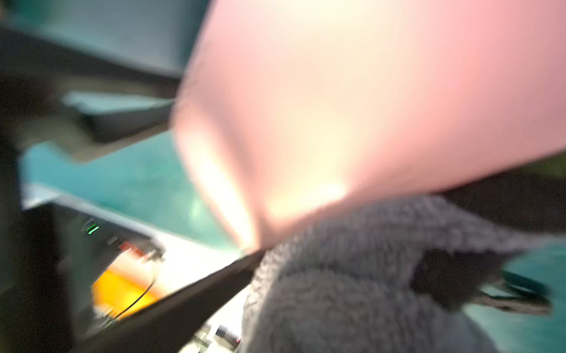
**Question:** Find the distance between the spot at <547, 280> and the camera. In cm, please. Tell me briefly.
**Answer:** Around 11.3 centimetres.

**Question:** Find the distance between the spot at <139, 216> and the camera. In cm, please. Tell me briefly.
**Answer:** Around 29.9 centimetres.

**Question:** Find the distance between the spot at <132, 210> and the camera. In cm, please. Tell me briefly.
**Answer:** Around 29.7 centimetres.

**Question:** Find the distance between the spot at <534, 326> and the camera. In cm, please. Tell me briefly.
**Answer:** Around 13.8 centimetres.

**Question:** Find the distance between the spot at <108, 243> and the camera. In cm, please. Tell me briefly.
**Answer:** Around 35.1 centimetres.

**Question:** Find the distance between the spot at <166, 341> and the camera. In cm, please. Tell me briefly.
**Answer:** Around 6.9 centimetres.

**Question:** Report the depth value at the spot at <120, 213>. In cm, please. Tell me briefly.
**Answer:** Estimated at 32.4 centimetres.

